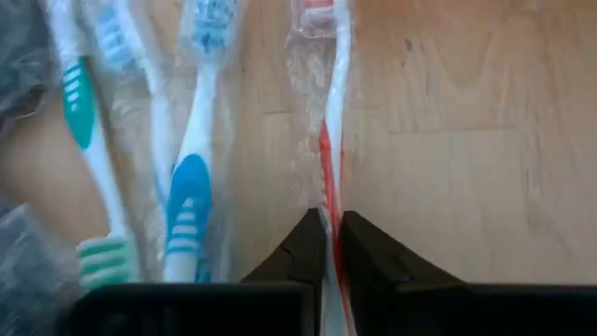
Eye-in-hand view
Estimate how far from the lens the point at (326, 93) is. roughly 4.4 inches
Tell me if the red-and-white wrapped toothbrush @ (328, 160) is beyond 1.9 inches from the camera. yes
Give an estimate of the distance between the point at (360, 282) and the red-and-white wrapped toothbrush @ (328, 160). roughly 1.8 inches
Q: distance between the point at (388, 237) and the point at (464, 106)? roughly 2.5 inches
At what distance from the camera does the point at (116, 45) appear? roughly 4.4 inches
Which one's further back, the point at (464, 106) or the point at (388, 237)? the point at (464, 106)
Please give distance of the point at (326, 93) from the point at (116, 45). roughly 3.2 inches
